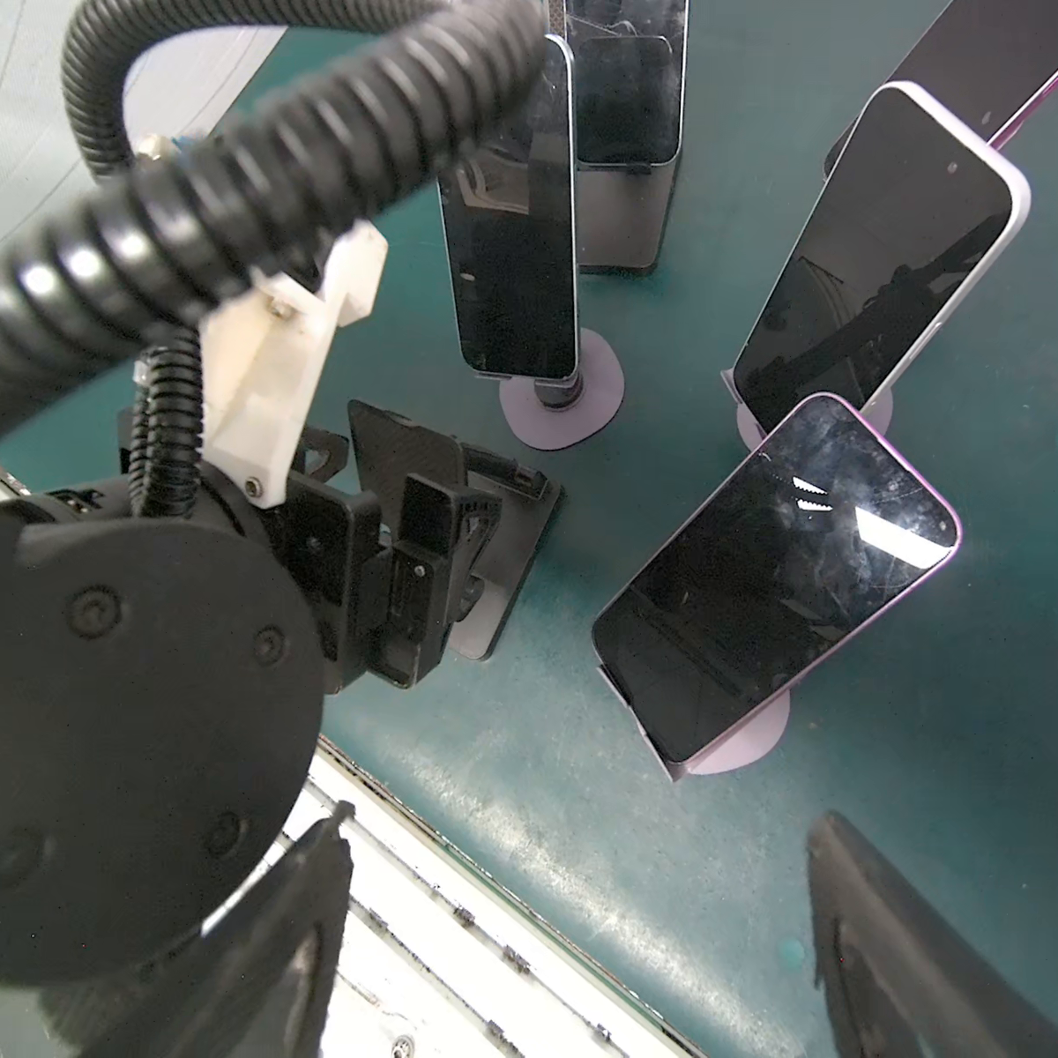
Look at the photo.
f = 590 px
Q1. Tell me the distance between the camera and the phone at [822, 531].
(A) 5.8 inches
(B) 8.4 inches
(C) 4.0 inches
A1. (B)

Q2. Work out how long the phone at [822, 531] is.
(A) 5.7 inches
(B) 11.7 inches
A2. (A)

